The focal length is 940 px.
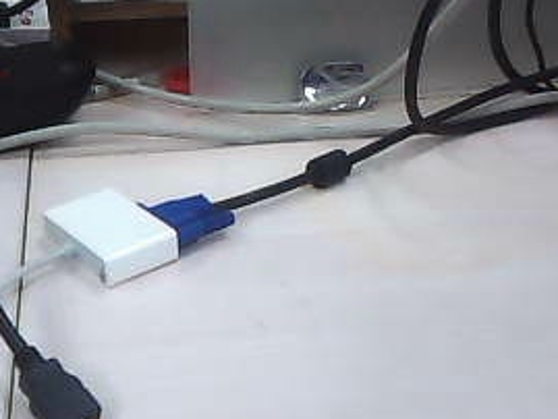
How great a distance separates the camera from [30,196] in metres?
0.48

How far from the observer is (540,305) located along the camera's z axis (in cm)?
40.5

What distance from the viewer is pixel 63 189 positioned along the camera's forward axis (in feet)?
1.61

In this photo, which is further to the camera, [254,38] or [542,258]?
[254,38]

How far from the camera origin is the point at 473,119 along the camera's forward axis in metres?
0.57

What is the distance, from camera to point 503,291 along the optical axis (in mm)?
414

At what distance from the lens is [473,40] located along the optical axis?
22.95 inches

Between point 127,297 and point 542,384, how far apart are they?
169 millimetres

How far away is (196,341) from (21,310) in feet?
0.26

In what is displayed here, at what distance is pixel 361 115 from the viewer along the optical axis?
579 millimetres

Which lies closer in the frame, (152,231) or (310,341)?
(310,341)

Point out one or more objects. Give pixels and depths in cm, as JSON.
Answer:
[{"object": "white adapter", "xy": [110, 237], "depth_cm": 41.7}]

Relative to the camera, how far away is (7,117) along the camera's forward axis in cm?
53.0

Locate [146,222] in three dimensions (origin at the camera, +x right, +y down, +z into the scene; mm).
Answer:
(-60, 6, 427)

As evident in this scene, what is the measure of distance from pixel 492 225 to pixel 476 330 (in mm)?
90

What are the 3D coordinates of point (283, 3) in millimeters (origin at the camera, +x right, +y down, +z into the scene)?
(1, -119, 563)

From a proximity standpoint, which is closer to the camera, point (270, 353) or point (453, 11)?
point (270, 353)

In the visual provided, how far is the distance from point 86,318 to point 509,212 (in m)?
0.21
